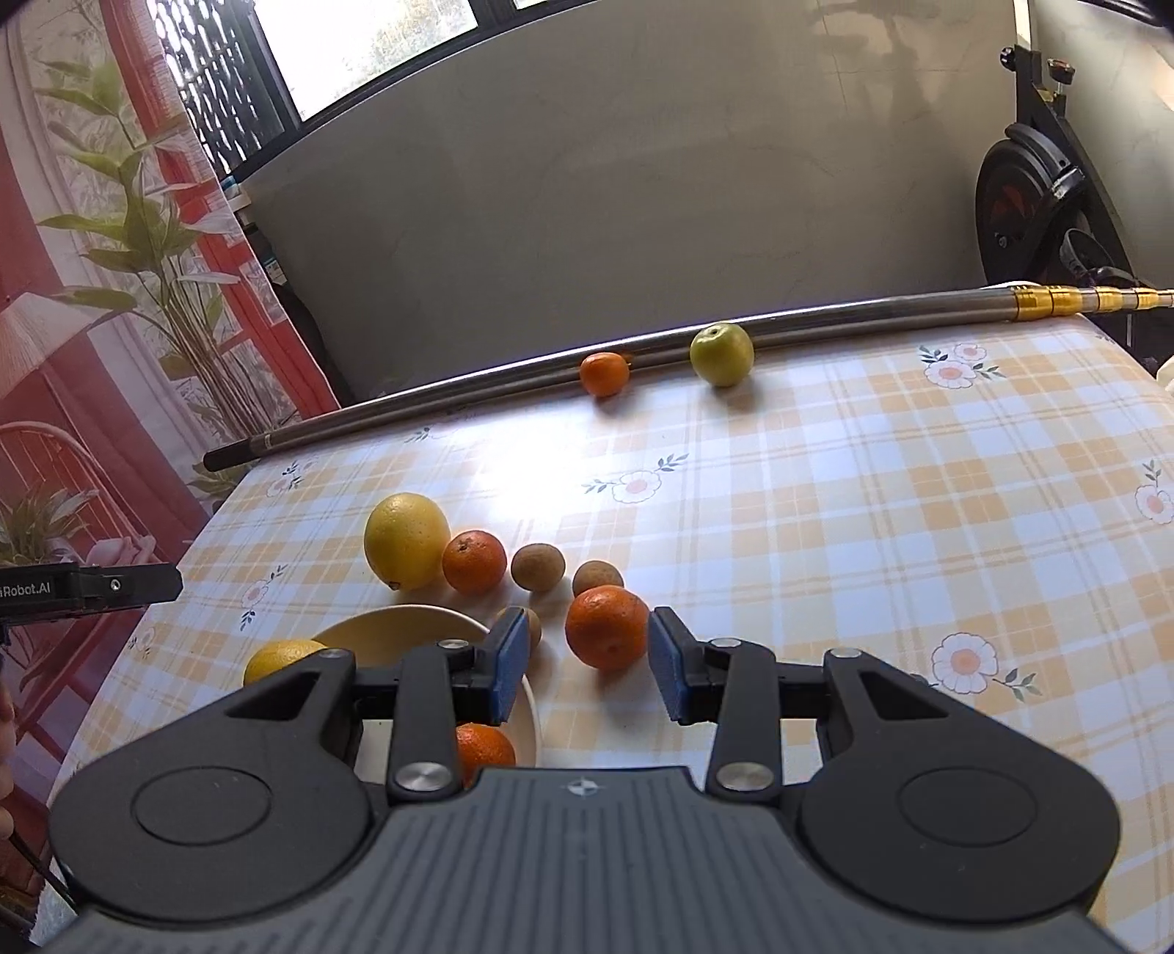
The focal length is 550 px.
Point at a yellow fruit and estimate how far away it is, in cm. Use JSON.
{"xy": [405, 538], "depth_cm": 30.5}
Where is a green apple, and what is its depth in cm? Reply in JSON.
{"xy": [723, 349], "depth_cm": 37.1}
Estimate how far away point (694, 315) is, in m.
1.420
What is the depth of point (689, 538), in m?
0.293
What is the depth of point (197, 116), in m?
1.322
